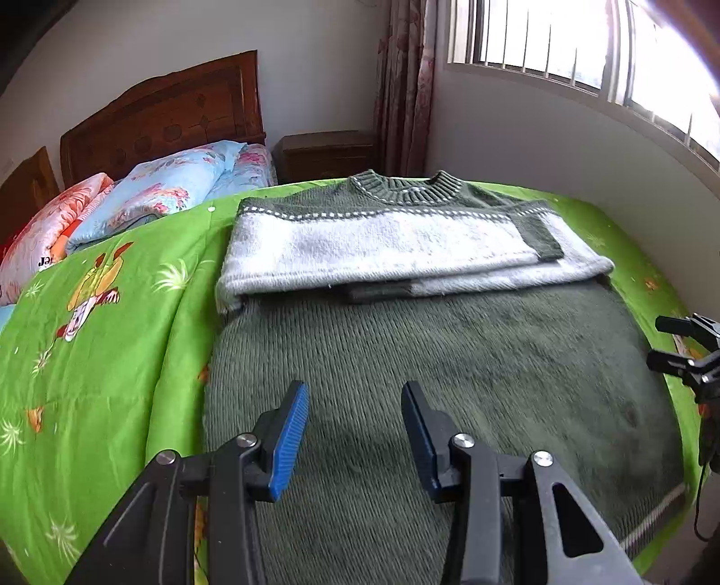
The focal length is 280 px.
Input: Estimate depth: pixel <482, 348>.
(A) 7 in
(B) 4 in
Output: (A) 7 in
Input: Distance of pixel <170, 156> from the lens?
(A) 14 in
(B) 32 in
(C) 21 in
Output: (B) 32 in
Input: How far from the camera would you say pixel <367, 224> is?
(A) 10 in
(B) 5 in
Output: (A) 10 in
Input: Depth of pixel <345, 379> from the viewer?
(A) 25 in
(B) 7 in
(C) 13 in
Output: (B) 7 in
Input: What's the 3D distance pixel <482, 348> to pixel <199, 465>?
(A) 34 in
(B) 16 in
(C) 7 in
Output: (C) 7 in
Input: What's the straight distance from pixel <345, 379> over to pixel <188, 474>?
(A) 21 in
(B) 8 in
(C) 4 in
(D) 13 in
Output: (C) 4 in
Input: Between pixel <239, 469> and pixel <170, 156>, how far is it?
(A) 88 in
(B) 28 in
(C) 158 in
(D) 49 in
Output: (D) 49 in
